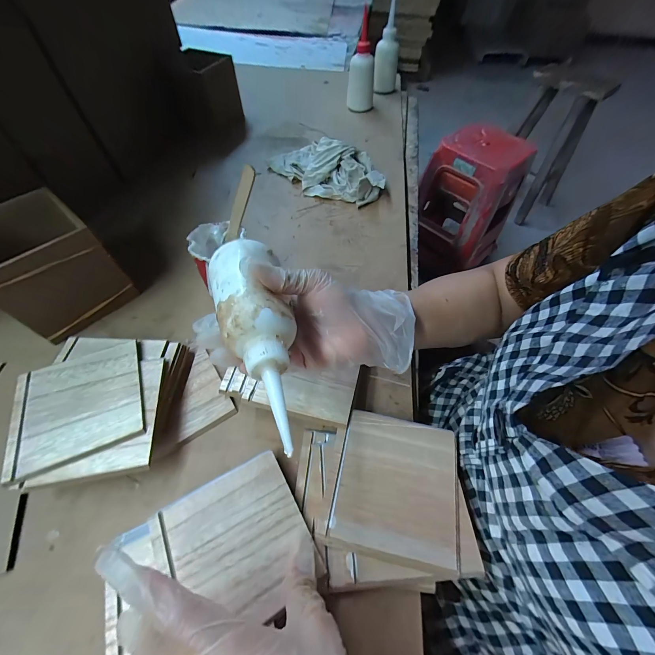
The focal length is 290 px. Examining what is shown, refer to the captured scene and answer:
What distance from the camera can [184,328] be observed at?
1.227 ft

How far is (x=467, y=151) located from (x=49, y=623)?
1344mm

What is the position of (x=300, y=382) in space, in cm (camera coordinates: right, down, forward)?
(-2.8, 5.6, 29.9)

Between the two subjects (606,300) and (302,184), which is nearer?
(606,300)

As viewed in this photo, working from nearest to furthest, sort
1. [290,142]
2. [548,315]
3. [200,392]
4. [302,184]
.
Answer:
[548,315] < [200,392] < [302,184] < [290,142]

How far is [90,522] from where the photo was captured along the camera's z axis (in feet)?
0.84

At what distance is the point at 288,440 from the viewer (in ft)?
0.56

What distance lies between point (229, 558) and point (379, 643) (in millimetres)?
131

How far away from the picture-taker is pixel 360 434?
0.28 m

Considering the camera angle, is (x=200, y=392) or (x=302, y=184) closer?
(x=200, y=392)

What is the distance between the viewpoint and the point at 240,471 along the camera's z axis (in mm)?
262

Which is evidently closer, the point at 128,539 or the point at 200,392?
the point at 128,539

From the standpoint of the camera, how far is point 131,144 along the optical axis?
49.3cm

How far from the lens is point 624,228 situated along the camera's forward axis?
192 millimetres

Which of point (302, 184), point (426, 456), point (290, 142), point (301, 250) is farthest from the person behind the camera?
point (290, 142)

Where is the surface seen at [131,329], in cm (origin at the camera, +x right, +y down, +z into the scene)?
(-24.8, 0.3, 37.0)

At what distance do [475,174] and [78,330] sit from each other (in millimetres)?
1148

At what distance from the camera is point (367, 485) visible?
253mm

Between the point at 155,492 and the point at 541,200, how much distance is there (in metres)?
2.28

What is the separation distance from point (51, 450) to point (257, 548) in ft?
0.64

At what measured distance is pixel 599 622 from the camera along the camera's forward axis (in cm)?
14.6

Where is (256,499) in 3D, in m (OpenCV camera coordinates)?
(-0.061, 0.147, 0.251)

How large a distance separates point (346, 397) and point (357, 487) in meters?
0.08
